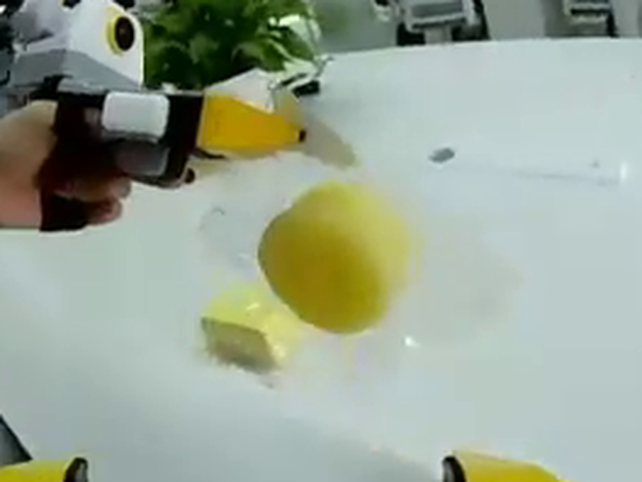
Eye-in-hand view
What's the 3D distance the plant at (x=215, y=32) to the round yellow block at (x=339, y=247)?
~73.3 cm
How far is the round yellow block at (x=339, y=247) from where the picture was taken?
~23.9 cm
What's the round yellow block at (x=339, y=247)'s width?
~7.2 cm
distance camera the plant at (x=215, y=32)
~86.1 cm
